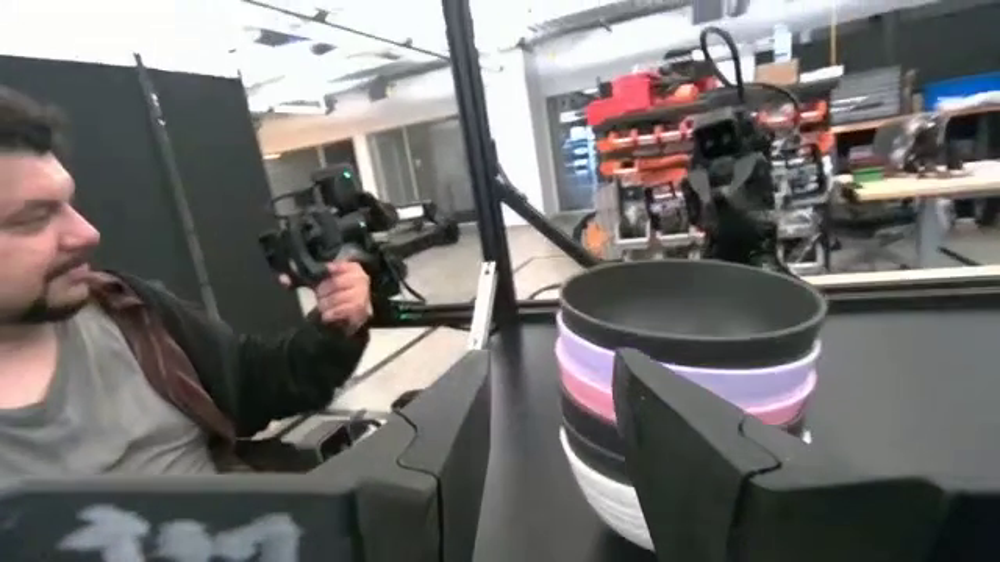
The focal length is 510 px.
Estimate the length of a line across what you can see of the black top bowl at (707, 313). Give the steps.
Real size ≈ 13.0 cm
Opposite edges: (561, 306), (823, 320)
Size in the image = √((823 - 561)² + (320 - 306)²) = 262 px
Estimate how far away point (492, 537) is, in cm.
35.4
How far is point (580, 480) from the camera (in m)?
0.308
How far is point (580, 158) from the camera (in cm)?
484.7
